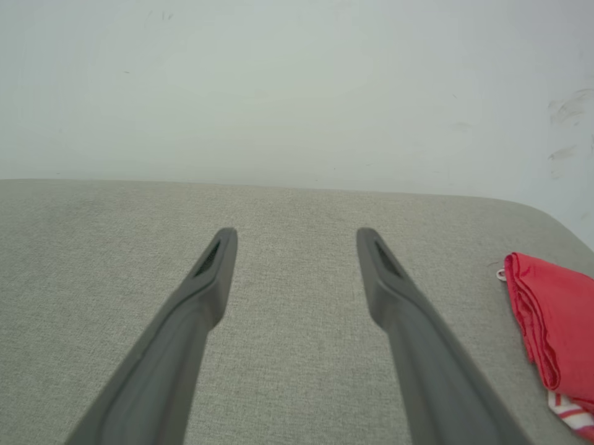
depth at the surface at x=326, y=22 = 0.502 m.
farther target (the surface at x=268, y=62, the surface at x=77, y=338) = The surface at x=268, y=62.
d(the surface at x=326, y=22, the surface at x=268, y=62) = 0.120 m.
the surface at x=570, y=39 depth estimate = 0.476 m.
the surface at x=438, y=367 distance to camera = 0.065 m.
